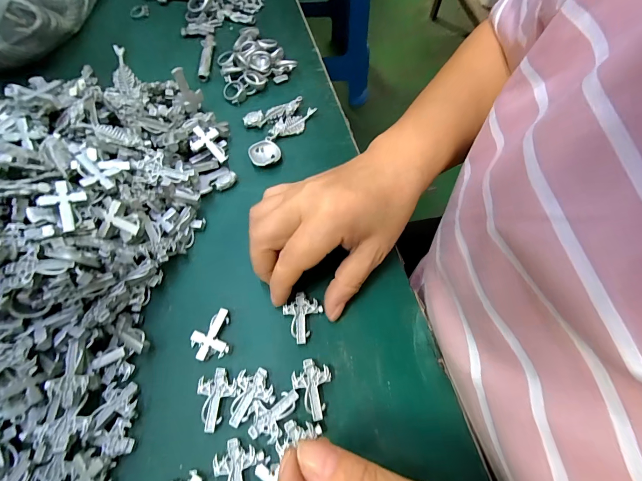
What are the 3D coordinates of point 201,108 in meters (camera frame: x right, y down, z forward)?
(-0.115, -0.127, 0.319)

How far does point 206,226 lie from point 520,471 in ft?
0.816

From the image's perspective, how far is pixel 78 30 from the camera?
1.168ft

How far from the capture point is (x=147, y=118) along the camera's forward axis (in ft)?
0.875

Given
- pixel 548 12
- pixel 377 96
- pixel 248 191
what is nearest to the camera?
pixel 548 12

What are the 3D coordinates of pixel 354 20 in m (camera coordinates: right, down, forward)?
(0.104, -0.689, 1.036)

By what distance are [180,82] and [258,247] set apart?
0.183 metres

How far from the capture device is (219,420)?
0.204 metres

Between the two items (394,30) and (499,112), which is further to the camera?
(394,30)

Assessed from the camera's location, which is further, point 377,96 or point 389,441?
point 377,96

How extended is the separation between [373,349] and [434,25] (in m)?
1.673

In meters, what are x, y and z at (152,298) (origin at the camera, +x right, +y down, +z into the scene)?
(-0.122, 0.042, 0.240)

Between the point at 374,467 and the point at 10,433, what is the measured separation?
0.208 metres

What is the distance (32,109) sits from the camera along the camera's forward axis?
0.248 m

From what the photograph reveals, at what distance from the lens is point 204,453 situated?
0.199 metres

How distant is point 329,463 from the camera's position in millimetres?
135

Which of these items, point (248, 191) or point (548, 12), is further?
point (248, 191)

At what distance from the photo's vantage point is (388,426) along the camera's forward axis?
209mm

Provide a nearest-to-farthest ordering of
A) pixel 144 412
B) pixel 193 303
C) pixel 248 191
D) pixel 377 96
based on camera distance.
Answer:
1. pixel 144 412
2. pixel 193 303
3. pixel 248 191
4. pixel 377 96

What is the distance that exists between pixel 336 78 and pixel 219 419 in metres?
1.212

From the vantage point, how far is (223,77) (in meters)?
0.337

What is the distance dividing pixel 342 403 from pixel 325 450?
0.077 meters

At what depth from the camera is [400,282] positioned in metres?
0.248
